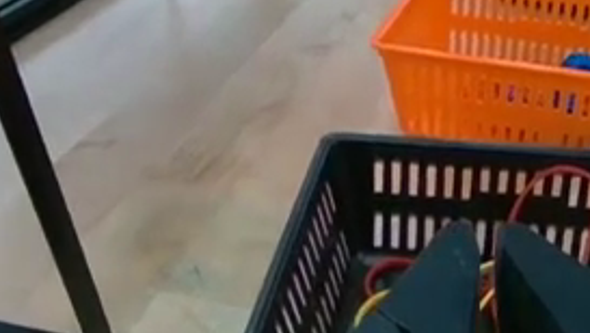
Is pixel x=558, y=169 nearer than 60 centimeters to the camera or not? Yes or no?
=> yes
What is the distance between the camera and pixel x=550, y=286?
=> 7.8 centimeters
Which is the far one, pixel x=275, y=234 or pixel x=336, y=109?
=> pixel x=336, y=109
